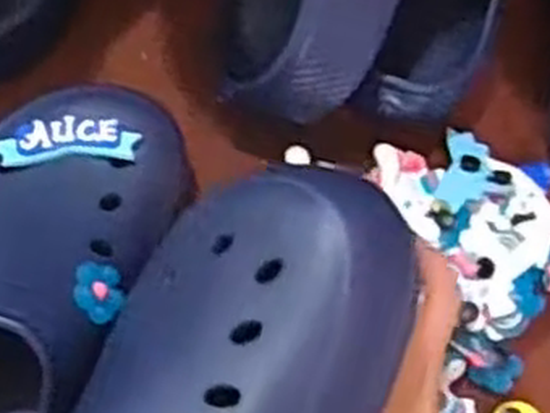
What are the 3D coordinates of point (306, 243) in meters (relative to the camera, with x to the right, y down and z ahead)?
(0.011, 0.013, 0.356)

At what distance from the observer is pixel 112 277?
41.0 cm

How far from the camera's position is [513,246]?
47.9 cm

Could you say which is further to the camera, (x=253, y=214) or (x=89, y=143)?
(x=89, y=143)

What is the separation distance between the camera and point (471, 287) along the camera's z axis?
0.479 m

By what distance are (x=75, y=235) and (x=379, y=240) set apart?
0.138 metres

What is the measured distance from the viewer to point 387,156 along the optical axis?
1.706 feet

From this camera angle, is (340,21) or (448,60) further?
(448,60)

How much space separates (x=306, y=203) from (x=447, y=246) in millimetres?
146

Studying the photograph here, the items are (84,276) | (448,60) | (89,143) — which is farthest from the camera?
(448,60)

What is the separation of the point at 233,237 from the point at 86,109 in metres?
0.126

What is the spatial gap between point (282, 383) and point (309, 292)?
32 mm

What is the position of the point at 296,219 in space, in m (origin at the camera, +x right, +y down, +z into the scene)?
(0.008, 0.005, 0.360)

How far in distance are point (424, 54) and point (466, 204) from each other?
0.083m

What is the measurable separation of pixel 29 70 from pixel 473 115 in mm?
236

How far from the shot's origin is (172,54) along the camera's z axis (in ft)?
1.776

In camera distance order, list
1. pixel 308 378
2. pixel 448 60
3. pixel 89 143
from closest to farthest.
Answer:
pixel 308 378
pixel 89 143
pixel 448 60

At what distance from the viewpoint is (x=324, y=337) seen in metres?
0.348

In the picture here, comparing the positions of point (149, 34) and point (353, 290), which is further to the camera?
point (149, 34)

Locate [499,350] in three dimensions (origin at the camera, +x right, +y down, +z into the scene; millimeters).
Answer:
(107, 69, 497)

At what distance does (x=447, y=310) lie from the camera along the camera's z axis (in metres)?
0.446

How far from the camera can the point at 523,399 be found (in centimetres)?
49.1

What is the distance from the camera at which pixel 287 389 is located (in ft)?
1.138
